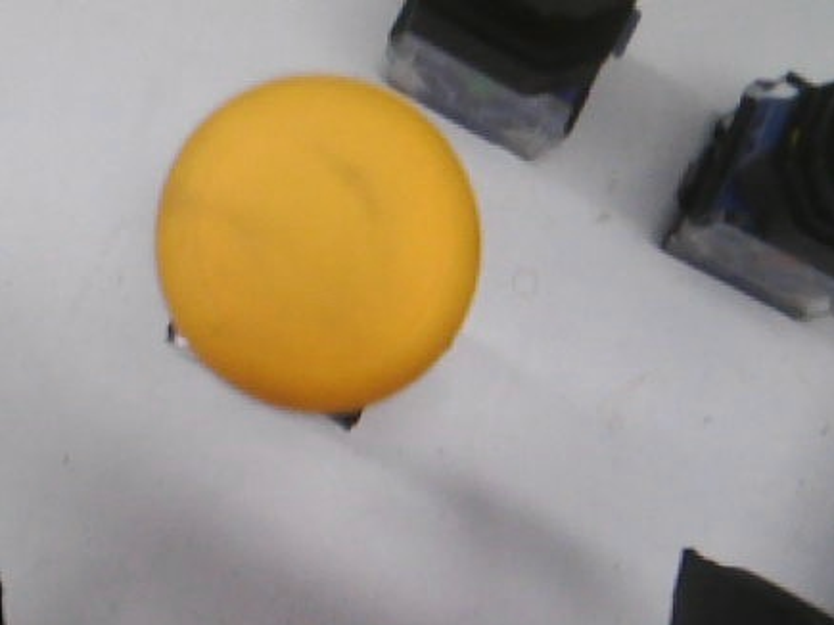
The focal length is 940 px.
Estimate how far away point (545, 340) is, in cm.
18.6
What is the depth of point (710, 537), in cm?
18.7
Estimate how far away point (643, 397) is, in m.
0.187
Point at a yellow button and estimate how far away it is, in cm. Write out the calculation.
Location: (321, 229)
Edges: (318, 77), (318, 411)
Size in the image = 411 - 77 = 334 px
True size ~ 3.9 cm
Depth = focal length * true size / size in the image = 940 * 3.9 / 334 = 11.0 cm
